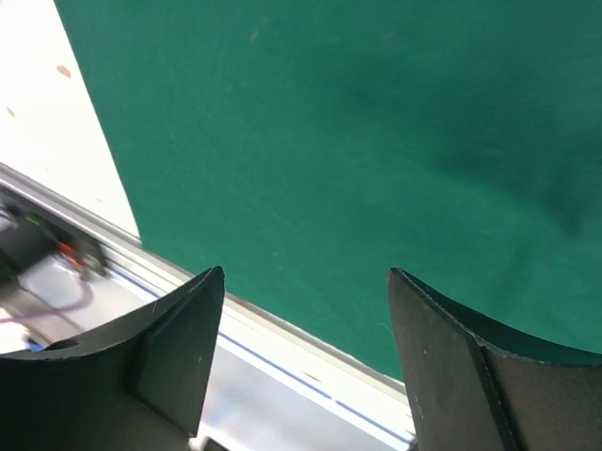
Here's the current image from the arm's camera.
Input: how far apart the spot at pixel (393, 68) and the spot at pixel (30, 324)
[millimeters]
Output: 947 mm
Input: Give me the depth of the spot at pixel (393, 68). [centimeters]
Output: 15.8 cm or so.
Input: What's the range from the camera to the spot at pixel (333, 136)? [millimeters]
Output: It's roughly 193 mm from the lens.
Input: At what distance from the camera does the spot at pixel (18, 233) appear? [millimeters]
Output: It's roughly 448 mm from the lens.
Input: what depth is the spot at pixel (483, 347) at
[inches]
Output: 2.8 in, roughly.
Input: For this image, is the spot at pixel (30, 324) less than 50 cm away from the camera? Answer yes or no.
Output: No.
